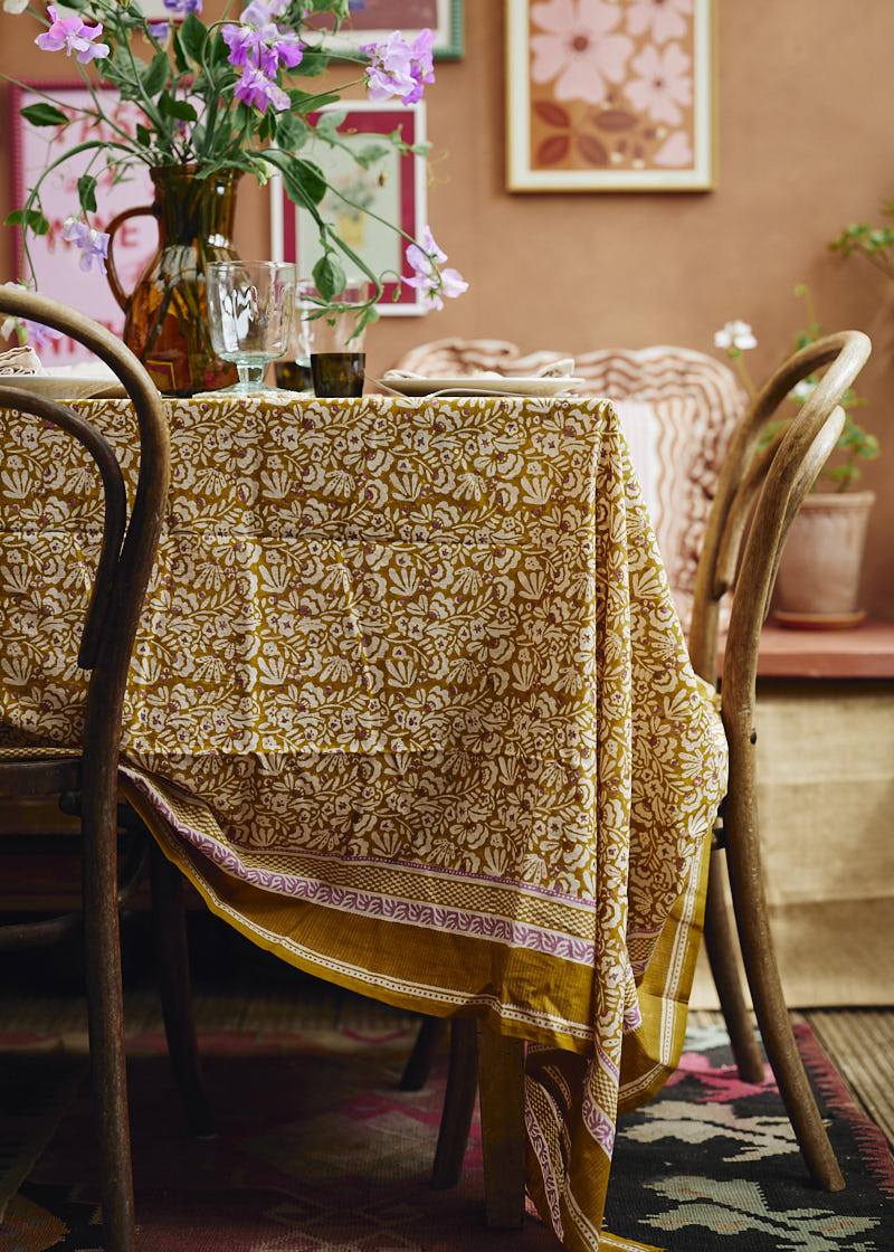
which is larger the amber glass vase or the white plate at (479, 387) -> the amber glass vase
Can the hand, opened 0.6 ft, get around the clear glass goblet at (250, 315)? Answer yes or no. -> yes
Which of the clear glass goblet at (250, 315) or the terracotta plant pot is the shorter distance from the camera? -> the clear glass goblet
Calculate the distance from the terracotta plant pot at (824, 561) to the amber glass vase at (178, 278). -> about 5 ft
What's the distance between the white plate at (479, 387) and the striped cushion at (657, 449)? -> about 4 ft
which one is more distant the striped cushion at (657, 449) or the white plate at (479, 387) -> the striped cushion
